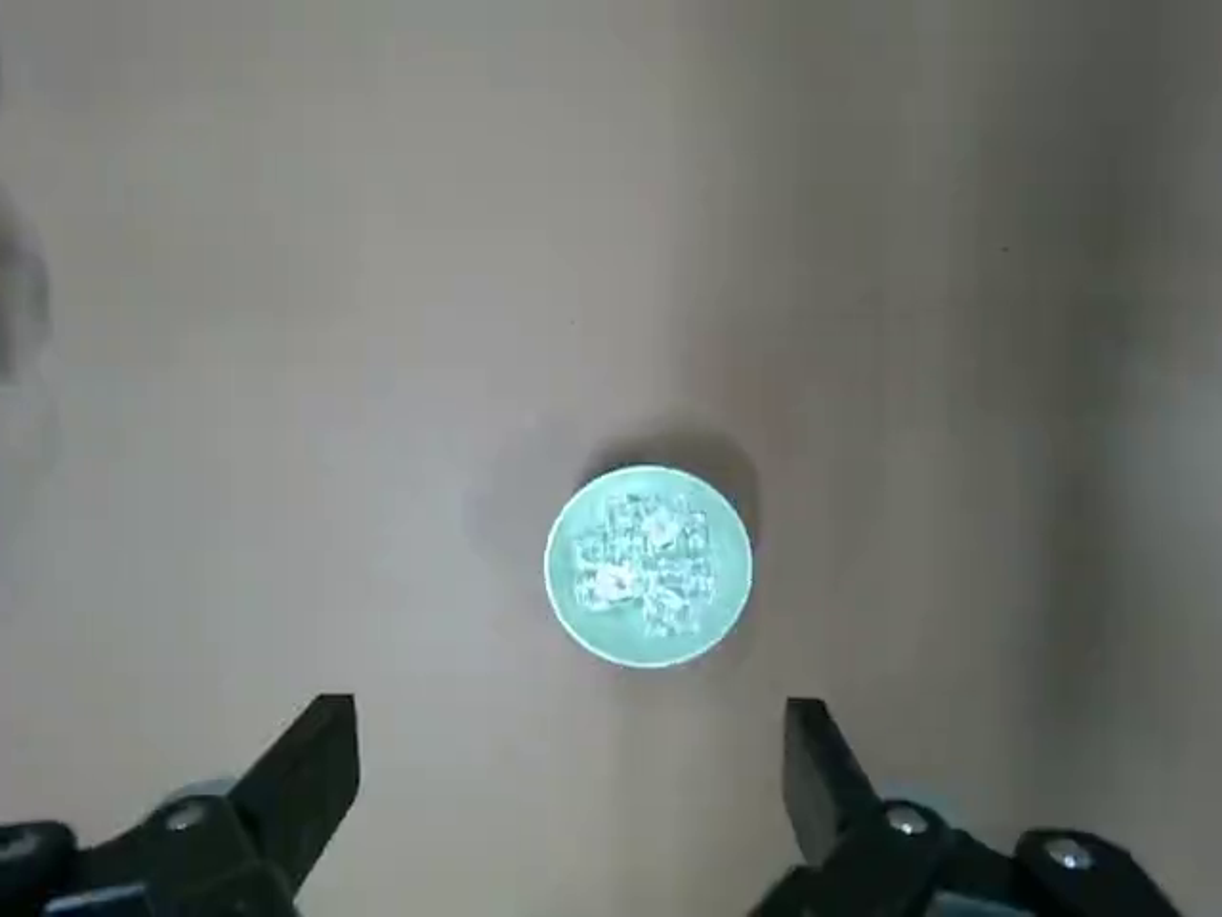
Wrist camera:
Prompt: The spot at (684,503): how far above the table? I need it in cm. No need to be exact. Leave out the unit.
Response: 2

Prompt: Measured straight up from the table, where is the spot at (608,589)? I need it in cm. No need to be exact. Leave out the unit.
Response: 2

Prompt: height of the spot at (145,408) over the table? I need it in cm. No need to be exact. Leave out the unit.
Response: 0

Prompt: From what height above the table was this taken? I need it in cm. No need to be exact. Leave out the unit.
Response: 52

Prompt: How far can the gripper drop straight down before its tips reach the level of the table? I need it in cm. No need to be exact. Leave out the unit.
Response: 37

